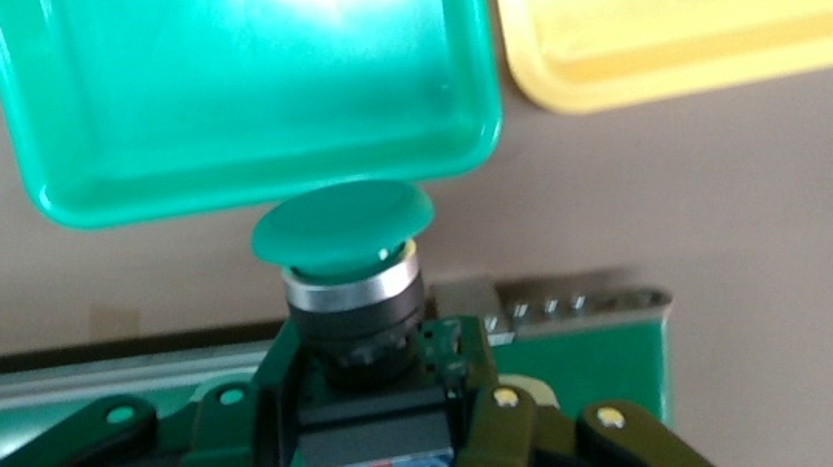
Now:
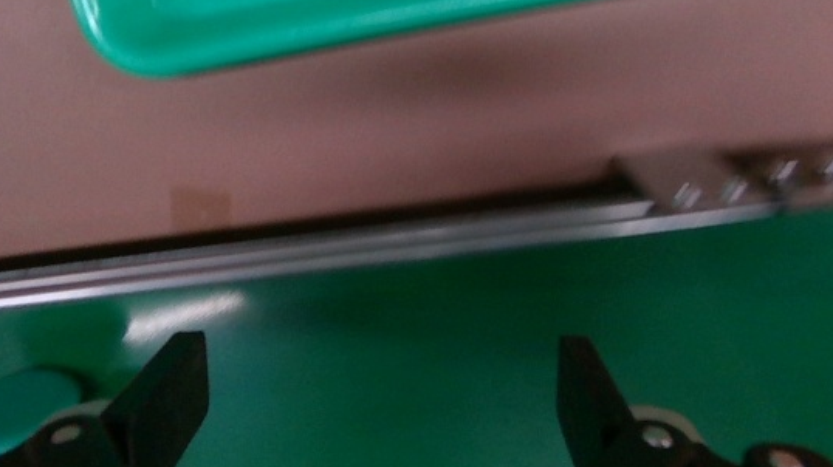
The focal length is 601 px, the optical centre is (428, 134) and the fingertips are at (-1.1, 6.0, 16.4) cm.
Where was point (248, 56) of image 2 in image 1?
[159, 217]
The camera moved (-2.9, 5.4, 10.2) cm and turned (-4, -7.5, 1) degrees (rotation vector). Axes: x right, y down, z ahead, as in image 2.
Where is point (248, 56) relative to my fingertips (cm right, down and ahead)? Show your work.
In image 1: (159, 217)
Lens distortion: small
With the camera's turn undone = (159, 217) rotated by (4, 7.5, -1) degrees = (251, 175)
Parallax in y = 175 − 56 = 119 px
Pixels from centre = 175 − 134 = 41 px
Depth = (focal length × move down − pixels from centre × move ahead) / parallax = (601 × 5.4 − 41 × 10.2) / 119 = (3245.4 − 418.2) / 119 = 2827.2 / 119 = 23.8 cm
Right of the camera = (x − centre x) × depth / focal length = (248 − 428) × 23.8 / 601 = -7.1 cm
Down from the camera = (y − centre y) × depth / focal length = (56 − 134) × 23.8 / 601 = -3.1 cm
Offset = (right, down, depth) − fingertips = (-7.1, -3.1, 23.8) − (-1.1, 6.0, 16.4) = (-6.0, -9.1, 7.4) cm
If I closed now, would that point be between the fingertips? no
